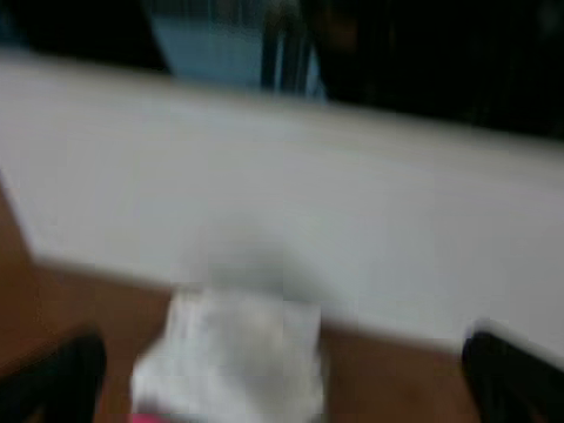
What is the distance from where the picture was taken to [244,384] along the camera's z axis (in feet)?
1.473

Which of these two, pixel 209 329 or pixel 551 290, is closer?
pixel 209 329

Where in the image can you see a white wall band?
(319, 200)

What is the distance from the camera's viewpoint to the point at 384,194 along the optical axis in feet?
1.750

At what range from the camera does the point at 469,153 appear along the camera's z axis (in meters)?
0.485

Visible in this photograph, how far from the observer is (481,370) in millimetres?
88

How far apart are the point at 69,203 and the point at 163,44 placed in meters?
0.332

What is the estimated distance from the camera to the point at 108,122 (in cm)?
56.4

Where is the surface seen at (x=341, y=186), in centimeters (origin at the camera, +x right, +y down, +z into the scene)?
(8.4, -3.6, 54.1)

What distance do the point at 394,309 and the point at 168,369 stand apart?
0.386m

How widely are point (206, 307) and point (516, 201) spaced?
0.444m

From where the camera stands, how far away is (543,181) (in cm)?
48.0

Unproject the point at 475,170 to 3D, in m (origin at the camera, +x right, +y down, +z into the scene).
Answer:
(0.249, -0.052, 0.488)

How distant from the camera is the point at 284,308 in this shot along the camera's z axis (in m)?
0.551

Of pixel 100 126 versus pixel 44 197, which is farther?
pixel 44 197

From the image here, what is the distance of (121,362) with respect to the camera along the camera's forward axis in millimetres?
605

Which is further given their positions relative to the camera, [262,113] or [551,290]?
[551,290]

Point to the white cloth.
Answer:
[230, 357]

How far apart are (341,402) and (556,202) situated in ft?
1.369
